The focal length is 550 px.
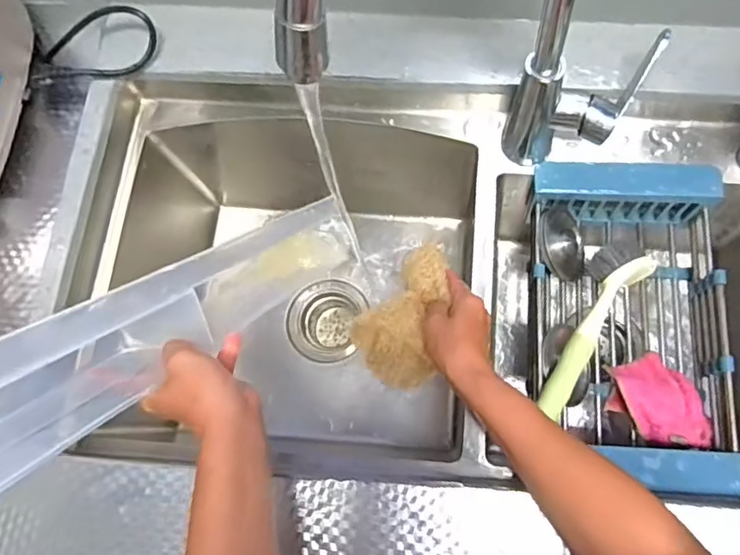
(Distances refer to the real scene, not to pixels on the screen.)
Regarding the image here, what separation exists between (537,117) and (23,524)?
3.049ft

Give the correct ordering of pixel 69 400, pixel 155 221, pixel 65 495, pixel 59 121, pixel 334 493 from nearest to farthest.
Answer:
1. pixel 334 493
2. pixel 69 400
3. pixel 59 121
4. pixel 155 221
5. pixel 65 495

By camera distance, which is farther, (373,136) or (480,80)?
(373,136)

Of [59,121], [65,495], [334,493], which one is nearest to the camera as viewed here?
[334,493]

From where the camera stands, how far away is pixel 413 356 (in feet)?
1.63

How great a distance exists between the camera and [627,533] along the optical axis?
33.5cm

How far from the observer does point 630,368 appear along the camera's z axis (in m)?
0.57

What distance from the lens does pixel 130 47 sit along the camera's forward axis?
2.109 ft

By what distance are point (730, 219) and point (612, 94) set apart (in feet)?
0.82

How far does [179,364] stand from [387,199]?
0.41 meters

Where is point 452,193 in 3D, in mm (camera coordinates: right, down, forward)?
(114, -111, 723)

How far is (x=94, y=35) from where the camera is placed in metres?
0.65

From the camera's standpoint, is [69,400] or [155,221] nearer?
[69,400]

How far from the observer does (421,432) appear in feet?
2.36

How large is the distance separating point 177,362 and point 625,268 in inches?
17.30

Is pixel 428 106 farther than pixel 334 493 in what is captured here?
Yes

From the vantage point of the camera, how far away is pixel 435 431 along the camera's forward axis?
713 mm

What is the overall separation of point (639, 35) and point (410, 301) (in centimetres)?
35.0

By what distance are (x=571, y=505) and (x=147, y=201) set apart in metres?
0.61

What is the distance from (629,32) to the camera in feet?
1.73

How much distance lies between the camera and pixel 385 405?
0.73 meters

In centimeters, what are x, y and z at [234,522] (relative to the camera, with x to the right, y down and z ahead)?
(-8.5, 16.0, 37.0)

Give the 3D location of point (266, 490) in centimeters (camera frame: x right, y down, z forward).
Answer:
(-6.8, 14.8, 39.4)
